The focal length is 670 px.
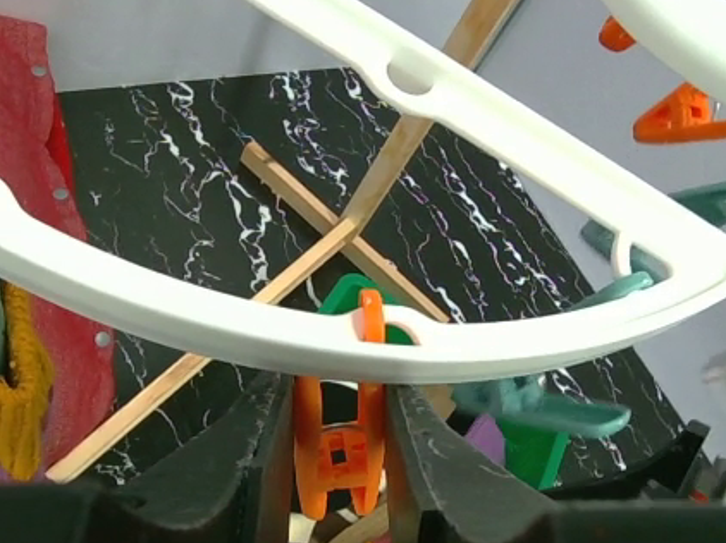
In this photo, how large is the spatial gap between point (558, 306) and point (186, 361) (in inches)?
17.34

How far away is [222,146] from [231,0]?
14.3cm

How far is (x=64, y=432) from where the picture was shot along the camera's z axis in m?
0.425

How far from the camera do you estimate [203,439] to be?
0.099 metres

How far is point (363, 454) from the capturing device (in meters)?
0.140

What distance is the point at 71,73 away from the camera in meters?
0.644

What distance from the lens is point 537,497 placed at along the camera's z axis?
3.05 inches

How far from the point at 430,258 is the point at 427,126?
0.209 metres

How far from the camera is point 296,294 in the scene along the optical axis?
24.97 inches

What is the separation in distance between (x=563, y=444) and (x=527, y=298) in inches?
8.14

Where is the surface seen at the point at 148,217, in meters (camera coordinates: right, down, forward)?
(-0.198, -0.050, 0.621)

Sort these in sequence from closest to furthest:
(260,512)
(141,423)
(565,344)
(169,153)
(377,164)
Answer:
(260,512) < (565,344) < (141,423) < (377,164) < (169,153)

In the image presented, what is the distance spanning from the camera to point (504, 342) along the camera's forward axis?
0.132 meters

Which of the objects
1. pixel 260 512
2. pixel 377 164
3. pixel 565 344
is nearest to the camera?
pixel 260 512

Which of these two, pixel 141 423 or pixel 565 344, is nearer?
pixel 565 344

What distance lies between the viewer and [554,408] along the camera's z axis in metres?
0.173

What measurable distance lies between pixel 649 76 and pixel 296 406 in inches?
29.20

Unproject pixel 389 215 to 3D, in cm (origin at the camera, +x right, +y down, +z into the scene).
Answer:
(2.9, -6.1, 74.2)

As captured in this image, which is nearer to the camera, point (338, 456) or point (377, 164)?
point (338, 456)

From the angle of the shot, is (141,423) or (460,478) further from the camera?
(141,423)

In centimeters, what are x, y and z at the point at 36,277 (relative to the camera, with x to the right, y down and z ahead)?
(-5.1, 0.1, 10.3)

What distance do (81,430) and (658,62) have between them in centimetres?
67.8

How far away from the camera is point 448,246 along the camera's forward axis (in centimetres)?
75.0
